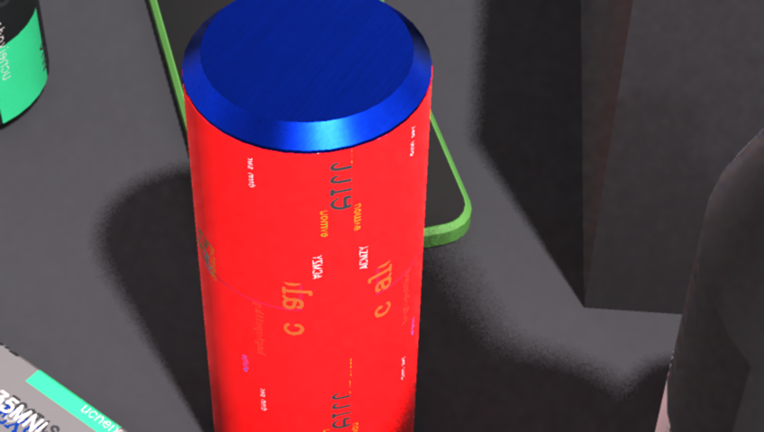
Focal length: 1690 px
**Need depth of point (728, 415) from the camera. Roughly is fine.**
About 242 millimeters.

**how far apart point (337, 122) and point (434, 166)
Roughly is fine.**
About 172 millimeters.

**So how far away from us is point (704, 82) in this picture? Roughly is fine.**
About 418 millimeters.

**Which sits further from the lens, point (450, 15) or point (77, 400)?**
Point (450, 15).

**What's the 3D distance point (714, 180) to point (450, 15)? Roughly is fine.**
About 156 millimeters.

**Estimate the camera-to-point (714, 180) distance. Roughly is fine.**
About 442 millimeters.

